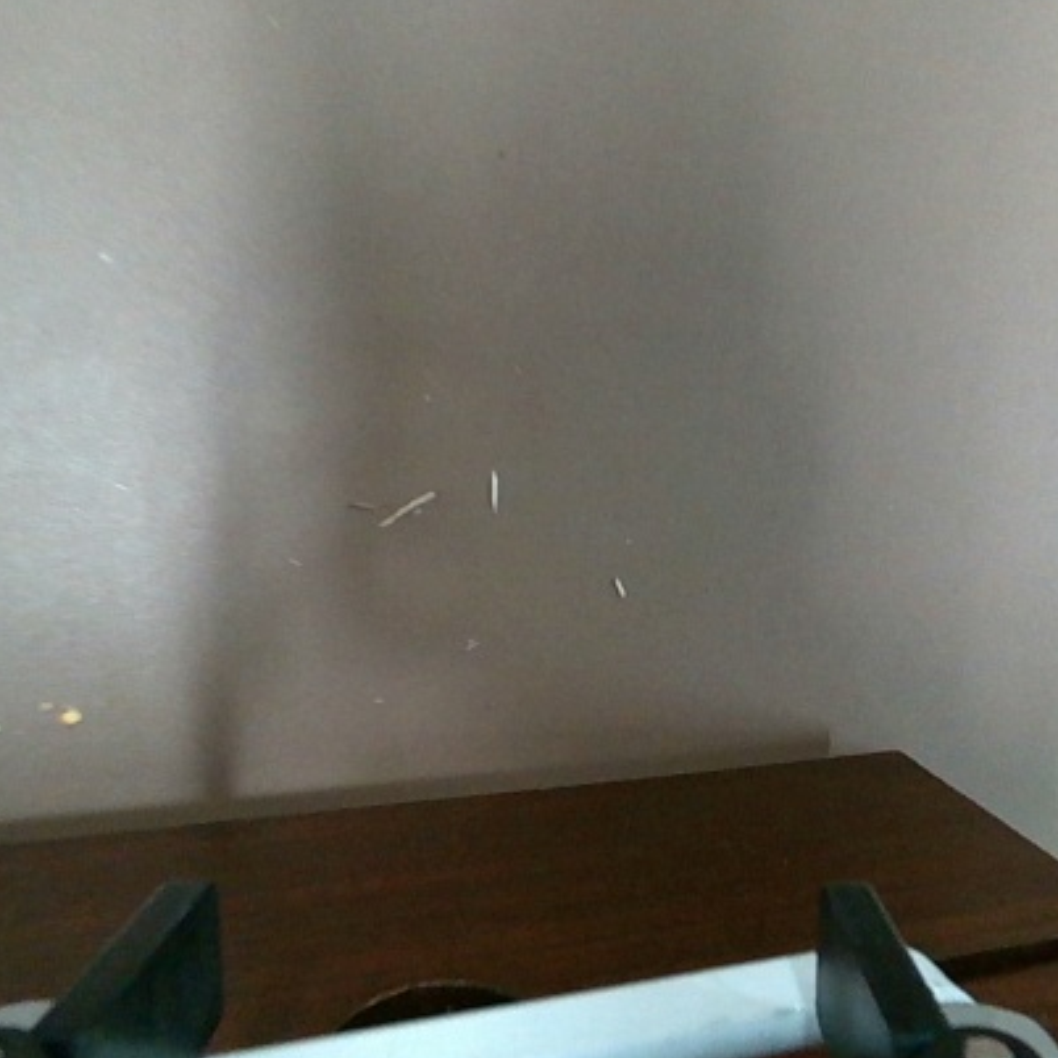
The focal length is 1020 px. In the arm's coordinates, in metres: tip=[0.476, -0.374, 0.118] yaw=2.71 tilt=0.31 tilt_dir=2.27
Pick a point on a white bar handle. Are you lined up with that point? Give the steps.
White bar handle: pixel (501, 1056)
Going straight down, the gripper lands at: (420, 655)
Gap right in the picture ≈ -0.009 m (measured in the arm's xy plane; from this camera angle, the point appears right of the landing spot)
Gap up in the picture ≈ -0.007 m
Picture right, in the arm's axes = (cos(yaw), sin(yaw)) = (cos(2.71), sin(2.71)) = (-0.908, 0.418)
Picture up, in the arm's axes = (-sin(yaw), cos(yaw)) = (-0.418, -0.908)
Move = gap right * picture right + gap up * picture up = -0.009 * (-0.908, 0.418) + (-0.007) * (-0.418, -0.908) = (0.011, 0.003) m
Target = tip + move = (0.476, -0.374) + (0.011, 0.003) = (0.487, -0.371) m
Distance to move = sqrt(0.011^2 + 0.003^2) = 0.011 m
Lined up (within 0.02 m)? 0.011 < 0.02, so yes
